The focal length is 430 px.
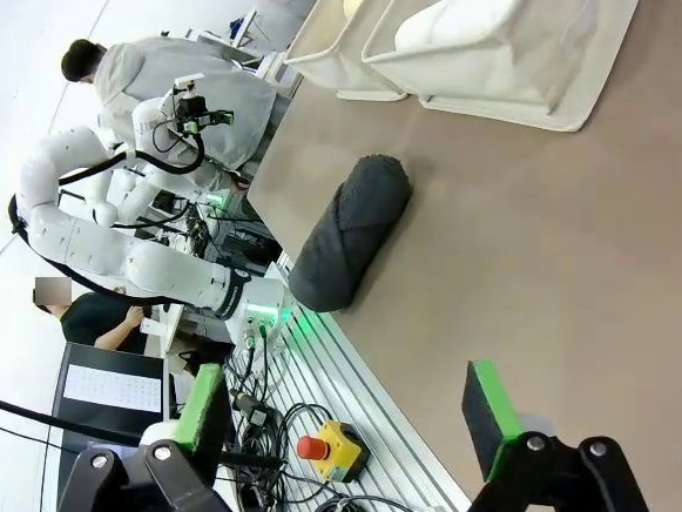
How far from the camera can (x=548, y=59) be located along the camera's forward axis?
0.976ft

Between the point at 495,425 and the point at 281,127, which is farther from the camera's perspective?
the point at 281,127

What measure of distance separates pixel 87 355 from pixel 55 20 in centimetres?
432.5

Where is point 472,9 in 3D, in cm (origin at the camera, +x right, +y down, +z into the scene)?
(10.9, -20.9, 30.8)

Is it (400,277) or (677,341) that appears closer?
(677,341)

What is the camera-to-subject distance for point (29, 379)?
256.0cm

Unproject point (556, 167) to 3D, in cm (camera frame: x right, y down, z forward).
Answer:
(19.6, -8.1, 34.8)

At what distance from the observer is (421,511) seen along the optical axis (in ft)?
1.633

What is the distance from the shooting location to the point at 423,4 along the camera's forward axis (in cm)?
50.4

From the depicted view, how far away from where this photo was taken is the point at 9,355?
259.4 cm

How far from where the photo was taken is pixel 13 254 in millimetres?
3559

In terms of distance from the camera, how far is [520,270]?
0.350 meters

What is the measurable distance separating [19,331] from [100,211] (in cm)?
220.9

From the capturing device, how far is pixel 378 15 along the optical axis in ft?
1.734

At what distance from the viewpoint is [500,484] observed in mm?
78

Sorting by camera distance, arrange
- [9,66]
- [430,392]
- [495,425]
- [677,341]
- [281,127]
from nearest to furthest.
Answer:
[495,425]
[677,341]
[430,392]
[281,127]
[9,66]

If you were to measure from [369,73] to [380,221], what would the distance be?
0.233m

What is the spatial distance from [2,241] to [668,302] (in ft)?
17.214

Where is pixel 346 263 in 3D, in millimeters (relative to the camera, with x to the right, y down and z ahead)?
(7, 9, 509)

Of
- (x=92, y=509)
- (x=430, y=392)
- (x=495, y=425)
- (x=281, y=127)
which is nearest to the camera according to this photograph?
(x=92, y=509)

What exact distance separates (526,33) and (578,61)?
0.078m

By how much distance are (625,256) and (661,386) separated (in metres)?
0.102
